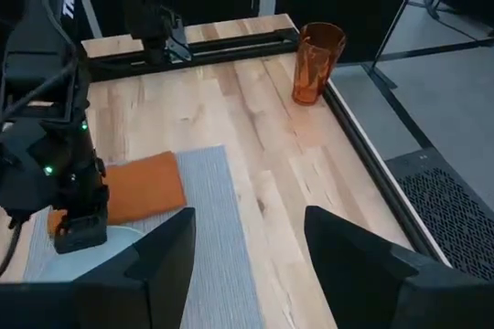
Is the gripper going to be short of the grey placemat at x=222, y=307 even after moving 6 inches in the direction it points?
A) No B) Yes
B
Homework: given the wrist camera view, must the robot's hand move up or down to point directly at the grey placemat?
A) up B) down
B
Left/right offset of the grey placemat with respect to the end effector?
0.4 inches to the left
